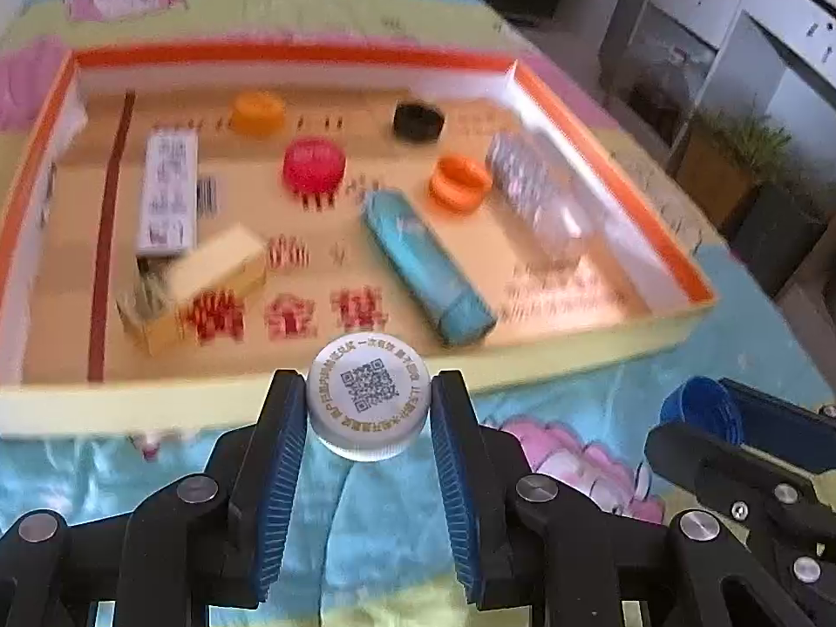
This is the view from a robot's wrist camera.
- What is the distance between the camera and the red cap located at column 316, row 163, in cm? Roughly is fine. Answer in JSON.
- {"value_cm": 25}
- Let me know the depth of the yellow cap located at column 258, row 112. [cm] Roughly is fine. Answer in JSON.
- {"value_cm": 28}
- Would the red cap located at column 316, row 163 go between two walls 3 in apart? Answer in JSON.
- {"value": true}
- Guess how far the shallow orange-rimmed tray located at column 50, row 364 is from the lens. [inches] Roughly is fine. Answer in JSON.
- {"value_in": 7}
